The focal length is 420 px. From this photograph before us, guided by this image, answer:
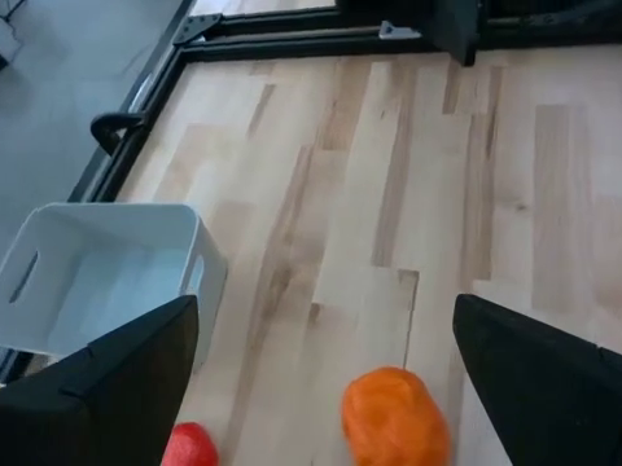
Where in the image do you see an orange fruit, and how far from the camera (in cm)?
(393,414), 25.8 cm

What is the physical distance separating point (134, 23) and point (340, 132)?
252.4cm

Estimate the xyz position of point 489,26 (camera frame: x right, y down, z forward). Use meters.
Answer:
(0.198, -0.230, 0.476)

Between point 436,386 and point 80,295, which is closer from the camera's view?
point 436,386

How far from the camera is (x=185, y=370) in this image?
95 millimetres

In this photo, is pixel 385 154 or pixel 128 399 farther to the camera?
pixel 385 154

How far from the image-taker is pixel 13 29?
9.117 ft

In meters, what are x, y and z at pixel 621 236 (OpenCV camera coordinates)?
(0.247, 0.003, 0.345)

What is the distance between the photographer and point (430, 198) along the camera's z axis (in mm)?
400

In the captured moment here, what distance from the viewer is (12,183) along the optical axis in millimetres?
1984

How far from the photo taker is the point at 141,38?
2346mm

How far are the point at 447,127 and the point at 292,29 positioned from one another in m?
0.265

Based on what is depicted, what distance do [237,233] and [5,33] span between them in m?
3.341

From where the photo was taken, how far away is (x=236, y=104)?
529 mm

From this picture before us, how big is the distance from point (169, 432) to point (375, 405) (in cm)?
20.1

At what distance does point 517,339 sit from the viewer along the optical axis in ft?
0.272

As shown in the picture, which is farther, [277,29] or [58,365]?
[277,29]

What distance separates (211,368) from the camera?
1.193 feet
